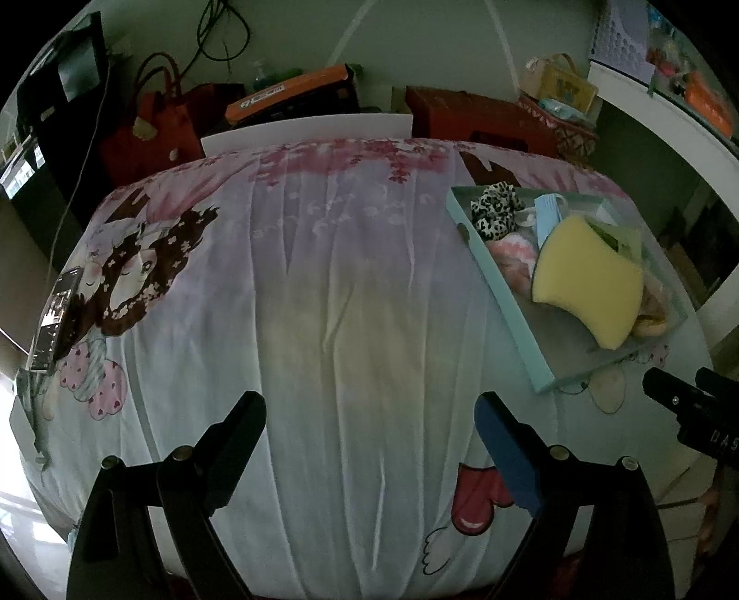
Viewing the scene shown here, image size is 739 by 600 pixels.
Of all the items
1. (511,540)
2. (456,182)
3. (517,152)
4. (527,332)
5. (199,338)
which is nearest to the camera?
(511,540)

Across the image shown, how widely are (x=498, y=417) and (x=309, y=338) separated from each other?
155mm

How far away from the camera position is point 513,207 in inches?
10.05

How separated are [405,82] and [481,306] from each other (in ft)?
2.327

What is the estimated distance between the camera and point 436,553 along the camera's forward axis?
0.129 meters

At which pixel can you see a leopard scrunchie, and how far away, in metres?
[494, 208], 0.242 metres

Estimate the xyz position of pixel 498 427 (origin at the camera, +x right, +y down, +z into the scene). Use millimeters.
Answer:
(45, 38, 86)

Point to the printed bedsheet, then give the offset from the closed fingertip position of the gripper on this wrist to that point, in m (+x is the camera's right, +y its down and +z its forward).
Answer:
(296, 286), offset (-0.062, -0.061, 0.109)

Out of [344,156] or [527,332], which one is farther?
[344,156]

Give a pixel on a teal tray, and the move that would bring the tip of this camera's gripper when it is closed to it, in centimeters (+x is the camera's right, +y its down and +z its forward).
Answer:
(517,319), offset (11.6, -3.4, 6.9)

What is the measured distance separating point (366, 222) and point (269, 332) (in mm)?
154

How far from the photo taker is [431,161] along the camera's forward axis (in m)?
0.373

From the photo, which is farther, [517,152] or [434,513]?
[517,152]

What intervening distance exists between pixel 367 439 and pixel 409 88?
0.775 metres

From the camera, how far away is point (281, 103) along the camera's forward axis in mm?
380

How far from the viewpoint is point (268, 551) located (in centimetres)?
12.7

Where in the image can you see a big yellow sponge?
(589, 284)

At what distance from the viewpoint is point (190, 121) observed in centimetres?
36.3

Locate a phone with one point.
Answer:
[58, 314]

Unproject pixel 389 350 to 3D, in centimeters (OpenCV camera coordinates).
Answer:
(1.5, 2.4, 20.8)

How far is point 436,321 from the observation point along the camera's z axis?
22.2cm

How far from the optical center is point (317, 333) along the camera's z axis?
215mm
